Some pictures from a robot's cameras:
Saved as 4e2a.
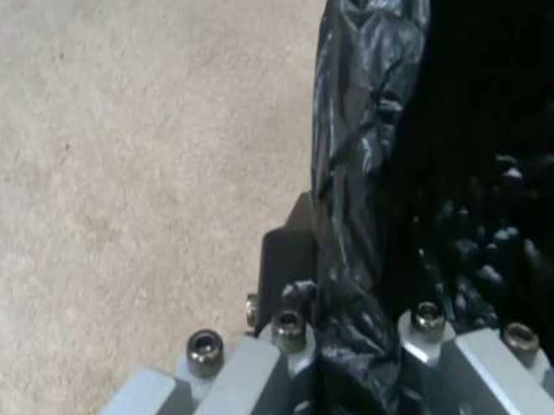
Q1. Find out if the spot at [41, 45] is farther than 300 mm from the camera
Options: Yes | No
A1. Yes

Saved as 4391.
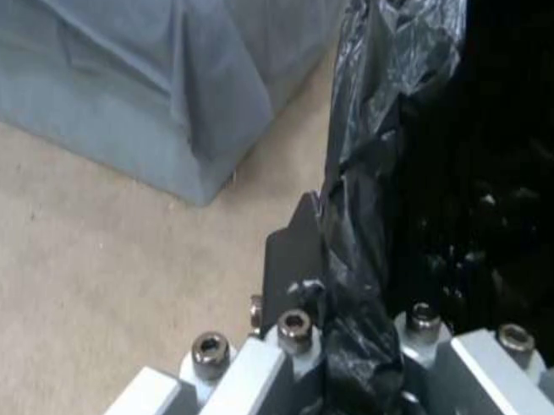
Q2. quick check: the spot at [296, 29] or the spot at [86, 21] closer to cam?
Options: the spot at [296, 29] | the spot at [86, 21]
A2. the spot at [86, 21]

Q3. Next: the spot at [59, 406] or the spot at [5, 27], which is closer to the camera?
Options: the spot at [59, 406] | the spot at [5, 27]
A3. the spot at [59, 406]

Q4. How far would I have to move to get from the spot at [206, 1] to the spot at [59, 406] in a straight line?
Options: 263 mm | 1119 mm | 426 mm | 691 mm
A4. 426 mm

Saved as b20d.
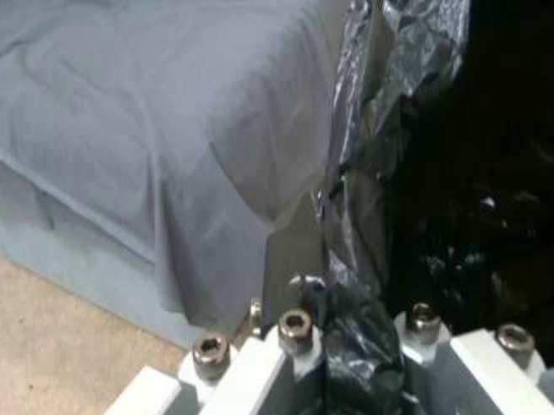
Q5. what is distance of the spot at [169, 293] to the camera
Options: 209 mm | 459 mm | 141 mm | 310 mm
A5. 459 mm

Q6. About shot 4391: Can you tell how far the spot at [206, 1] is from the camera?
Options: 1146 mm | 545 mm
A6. 545 mm

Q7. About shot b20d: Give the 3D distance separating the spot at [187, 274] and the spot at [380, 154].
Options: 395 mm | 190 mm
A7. 395 mm

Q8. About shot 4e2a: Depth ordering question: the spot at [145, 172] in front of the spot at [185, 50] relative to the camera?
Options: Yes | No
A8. Yes

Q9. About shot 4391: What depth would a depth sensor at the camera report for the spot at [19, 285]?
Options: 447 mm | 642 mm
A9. 642 mm

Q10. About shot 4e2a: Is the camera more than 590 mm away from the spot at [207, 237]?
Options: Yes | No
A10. No

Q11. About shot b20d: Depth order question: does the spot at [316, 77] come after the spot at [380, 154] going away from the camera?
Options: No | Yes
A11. Yes

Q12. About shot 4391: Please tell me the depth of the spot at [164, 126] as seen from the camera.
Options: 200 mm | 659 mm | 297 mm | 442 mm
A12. 659 mm

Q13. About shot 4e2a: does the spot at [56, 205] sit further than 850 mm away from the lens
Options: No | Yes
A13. No

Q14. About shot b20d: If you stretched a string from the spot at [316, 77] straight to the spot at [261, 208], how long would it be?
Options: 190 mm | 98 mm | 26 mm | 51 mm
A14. 190 mm

